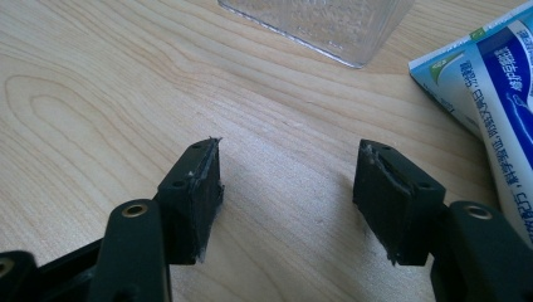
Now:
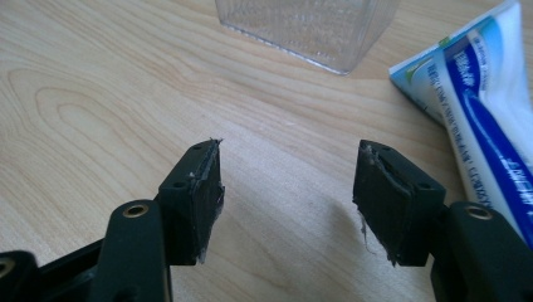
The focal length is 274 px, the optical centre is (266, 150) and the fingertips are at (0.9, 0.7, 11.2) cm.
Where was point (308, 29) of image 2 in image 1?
[320, 14]
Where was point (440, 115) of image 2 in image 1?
[473, 121]
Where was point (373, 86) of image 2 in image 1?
[391, 82]
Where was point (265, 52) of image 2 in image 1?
[270, 39]
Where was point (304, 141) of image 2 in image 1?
[314, 146]
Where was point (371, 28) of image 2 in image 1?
[393, 16]
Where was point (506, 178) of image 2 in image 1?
out of view
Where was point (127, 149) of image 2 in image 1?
[111, 151]
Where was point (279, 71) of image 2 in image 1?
[285, 62]
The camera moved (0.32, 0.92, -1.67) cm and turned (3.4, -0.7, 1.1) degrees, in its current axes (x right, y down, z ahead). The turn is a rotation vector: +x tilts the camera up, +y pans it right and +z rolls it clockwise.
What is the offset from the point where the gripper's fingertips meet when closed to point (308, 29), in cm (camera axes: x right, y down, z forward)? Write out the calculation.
Match in image 1: (320, 14)
Lens distortion: small
With the camera's turn undone = (320, 14) rotated by (-3.4, 0.7, -1.1) degrees = (320, 32)
Shift in x = 320 − 308 = 12 px
Pixels from centre = 320 − 266 = 54 px
Depth = (focal length × move right − pixels from centre × move ahead) ÷ shift = (274 × 0.32 − 54 × (-1.67)) ÷ 12 = (87.68 − (-90.18)) ÷ 12 = 177.86 ÷ 12 = 14.8 cm
Right of the camera = (x − centre x) × depth ÷ focal length = (308 − 266) × 14.8 ÷ 274 = 2.3 cm
Down from the camera = (y − centre y) × depth ÷ focal length = (29 − 150) × 14.8 ÷ 274 = -6.5 cm
Offset = (right, down, depth) − fingertips = (2.3, -6.5, 14.8) − (0.9, 0.7, 11.2) = (1.4, -7.2, 3.6) cm
Between the fingers? no
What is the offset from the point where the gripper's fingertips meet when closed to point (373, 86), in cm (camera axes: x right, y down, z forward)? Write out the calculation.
Match in image 1: (391, 82)
Lens distortion: small
With the camera's turn undone = (391, 82) rotated by (-3.4, 0.7, -1.1) degrees = (392, 96)
Shift in x = 392 − 373 = 19 px
Pixels from centre = 392 − 266 = 126 px
Depth = (focal length × move right − pixels from centre × move ahead) ÷ shift = (274 × 0.32 − 126 × (-1.67)) ÷ 19 = (87.68 − (-210.42)) ÷ 19 = 298.1 ÷ 19 = 15.7 cm
Right of the camera = (x − centre x) × depth ÷ focal length = (373 − 266) × 15.7 ÷ 274 = 6.1 cm
Down from the camera = (y − centre y) × depth ÷ focal length = (86 − 150) × 15.7 ÷ 274 = -3.7 cm
Offset = (right, down, depth) − fingertips = (6.1, -3.7, 15.7) − (0.9, 0.7, 11.2) = (5.2, -4.4, 4.5) cm
Between the fingers? no
